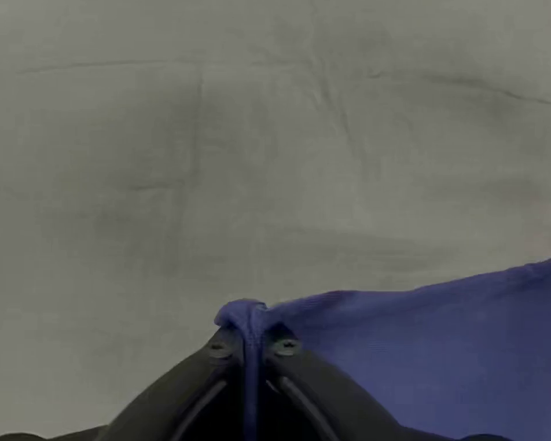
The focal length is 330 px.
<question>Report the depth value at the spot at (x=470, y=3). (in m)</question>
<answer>0.312 metres</answer>
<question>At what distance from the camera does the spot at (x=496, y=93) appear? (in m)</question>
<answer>0.258 metres</answer>
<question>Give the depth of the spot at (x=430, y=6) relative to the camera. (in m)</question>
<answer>0.286 metres</answer>
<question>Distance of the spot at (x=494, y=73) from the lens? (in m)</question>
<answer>0.268 metres</answer>
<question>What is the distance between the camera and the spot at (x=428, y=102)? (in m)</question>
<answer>0.245 metres</answer>
